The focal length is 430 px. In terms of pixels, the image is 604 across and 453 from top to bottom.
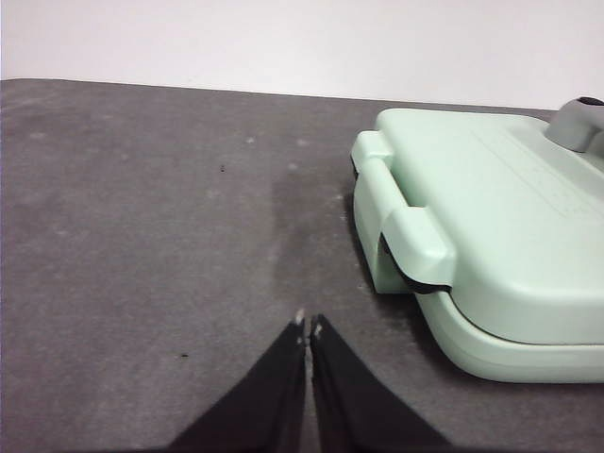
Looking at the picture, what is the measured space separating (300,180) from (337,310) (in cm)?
18.9

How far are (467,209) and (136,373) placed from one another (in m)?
0.21

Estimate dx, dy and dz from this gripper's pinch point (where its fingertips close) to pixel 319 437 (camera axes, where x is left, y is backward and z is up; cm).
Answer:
(-0.4, -9.0, -7.5)

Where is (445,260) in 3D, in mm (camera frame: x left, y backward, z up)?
(-72, -225, -17)

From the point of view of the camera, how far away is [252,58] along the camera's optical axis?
66.1cm

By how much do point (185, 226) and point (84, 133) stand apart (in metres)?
0.23

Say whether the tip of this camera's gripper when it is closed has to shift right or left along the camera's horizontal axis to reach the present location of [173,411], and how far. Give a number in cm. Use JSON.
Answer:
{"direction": "left", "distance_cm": 7.1}

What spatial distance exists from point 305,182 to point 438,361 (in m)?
0.24

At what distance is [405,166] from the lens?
0.31 meters

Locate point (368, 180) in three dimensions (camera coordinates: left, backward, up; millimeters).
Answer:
(-43, -311, 34)

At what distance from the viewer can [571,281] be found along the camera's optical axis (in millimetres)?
202

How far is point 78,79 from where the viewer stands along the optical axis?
2.134 feet

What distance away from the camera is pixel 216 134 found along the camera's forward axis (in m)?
0.53

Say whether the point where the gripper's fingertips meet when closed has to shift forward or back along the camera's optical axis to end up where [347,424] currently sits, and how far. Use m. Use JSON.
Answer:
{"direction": "back", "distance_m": 0.052}

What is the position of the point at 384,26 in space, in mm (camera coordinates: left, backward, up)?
(-115, -656, 305)

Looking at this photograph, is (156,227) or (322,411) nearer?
(322,411)

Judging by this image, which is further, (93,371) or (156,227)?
(156,227)

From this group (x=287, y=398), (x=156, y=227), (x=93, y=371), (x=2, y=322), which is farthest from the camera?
(x=156, y=227)

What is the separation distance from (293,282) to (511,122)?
243 millimetres

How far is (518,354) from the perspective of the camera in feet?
0.71

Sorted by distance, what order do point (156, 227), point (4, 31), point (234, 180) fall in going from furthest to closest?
point (4, 31) > point (234, 180) > point (156, 227)

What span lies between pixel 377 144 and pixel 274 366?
27.4 cm

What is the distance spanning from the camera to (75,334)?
25.8cm

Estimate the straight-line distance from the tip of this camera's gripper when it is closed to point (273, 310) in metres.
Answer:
0.17

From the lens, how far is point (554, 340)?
20.9cm

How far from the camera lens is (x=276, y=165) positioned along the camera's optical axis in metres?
0.47
